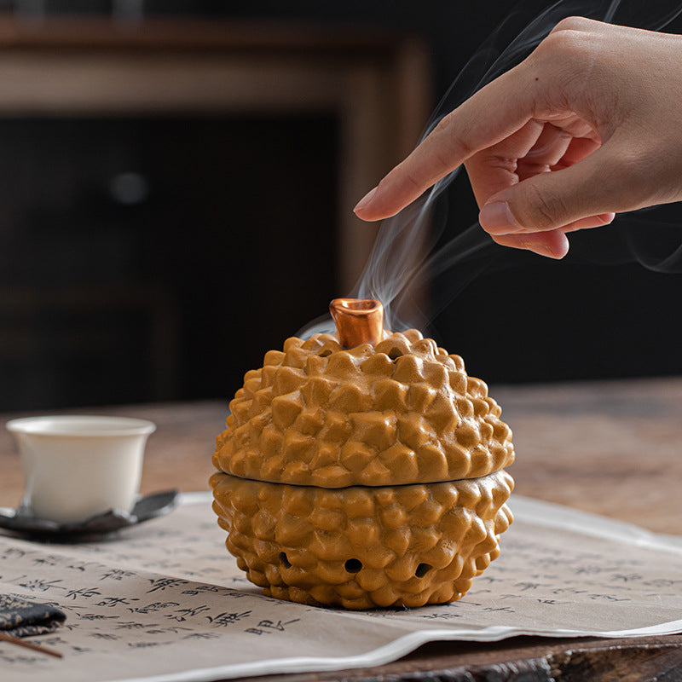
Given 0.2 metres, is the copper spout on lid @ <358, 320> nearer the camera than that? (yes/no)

no

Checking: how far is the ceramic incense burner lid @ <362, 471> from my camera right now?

0.465 metres

